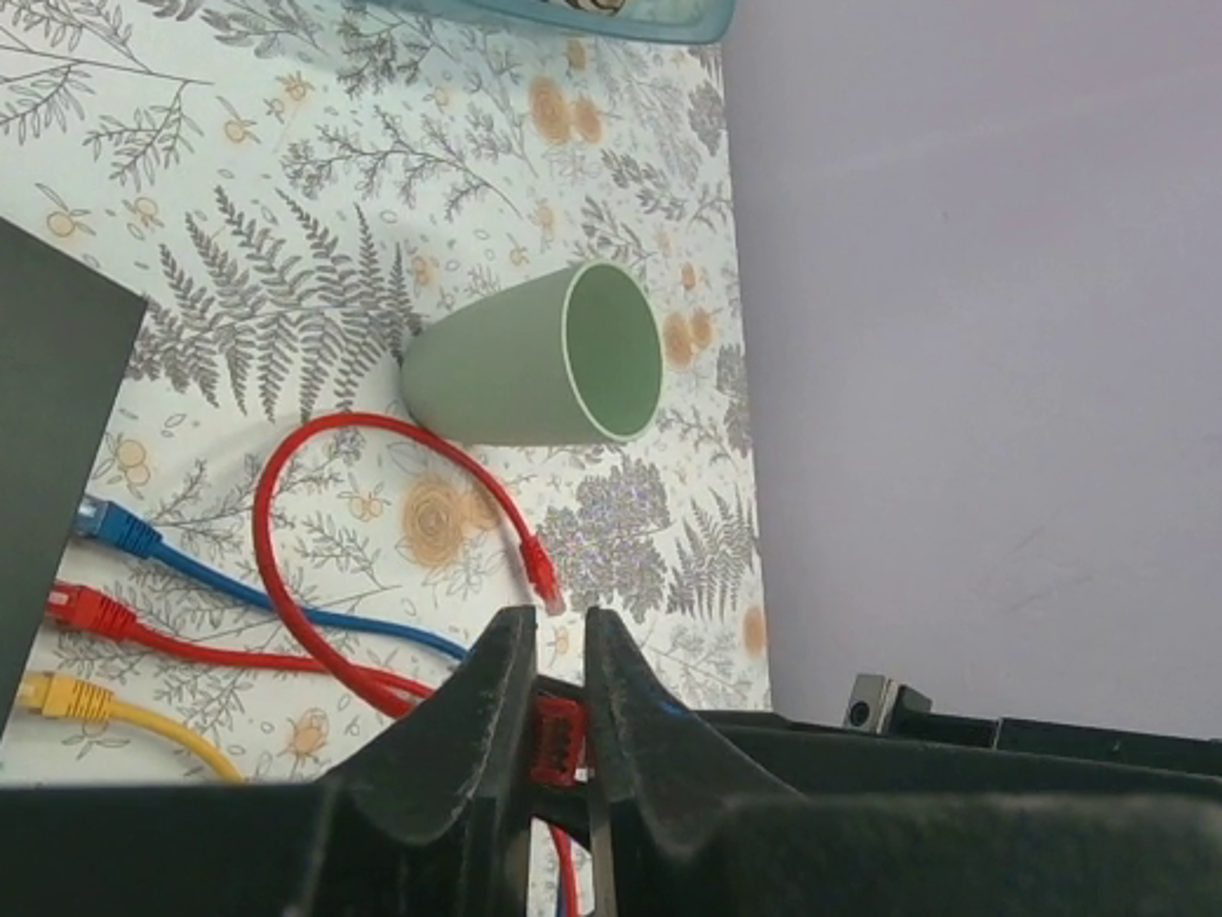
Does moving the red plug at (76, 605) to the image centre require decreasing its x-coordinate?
No
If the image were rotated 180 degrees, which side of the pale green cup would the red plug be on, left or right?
Right
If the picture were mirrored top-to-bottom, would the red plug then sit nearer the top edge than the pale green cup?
Yes
